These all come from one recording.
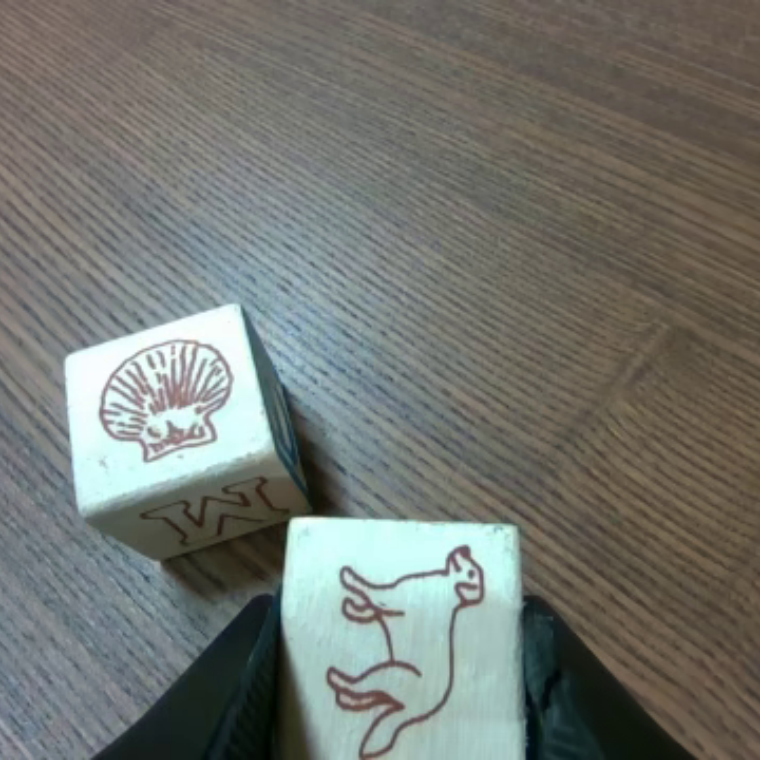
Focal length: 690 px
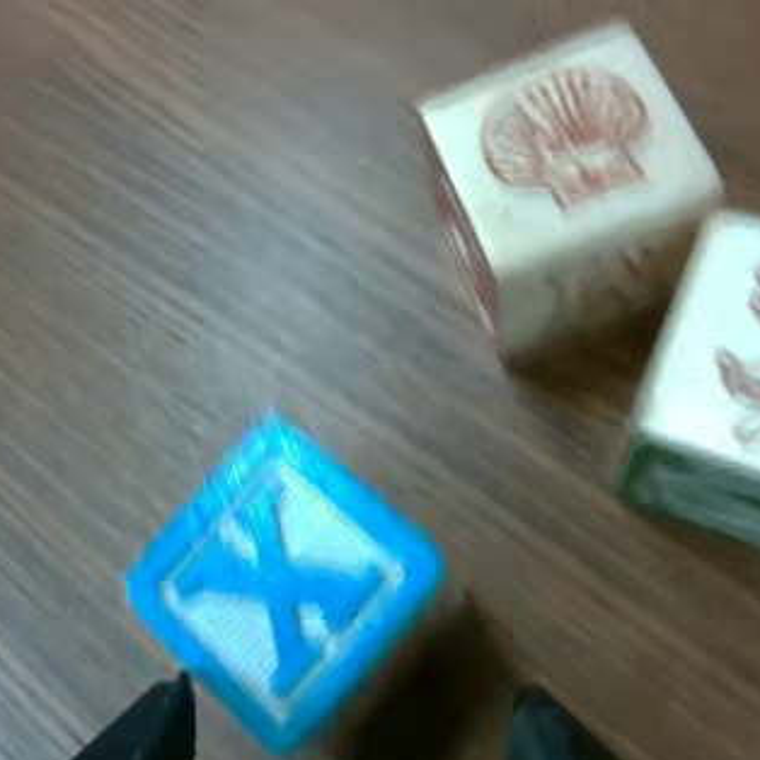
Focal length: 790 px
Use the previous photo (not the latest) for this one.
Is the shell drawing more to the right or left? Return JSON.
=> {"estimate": "left"}
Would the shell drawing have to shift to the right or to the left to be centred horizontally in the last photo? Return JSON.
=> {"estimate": "left"}
